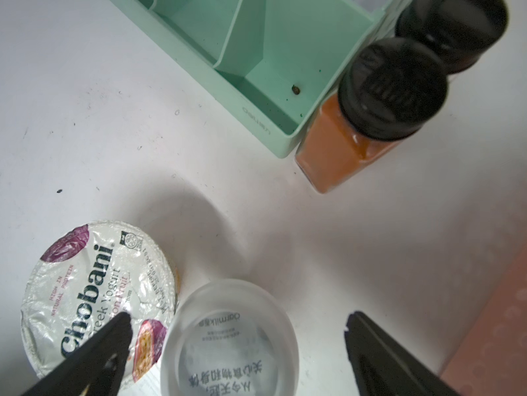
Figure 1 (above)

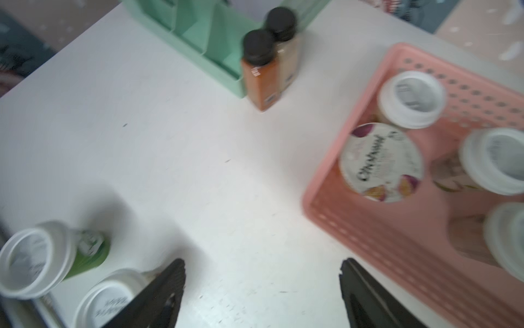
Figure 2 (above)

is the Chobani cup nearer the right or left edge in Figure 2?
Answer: right
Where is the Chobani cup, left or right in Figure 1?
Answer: left
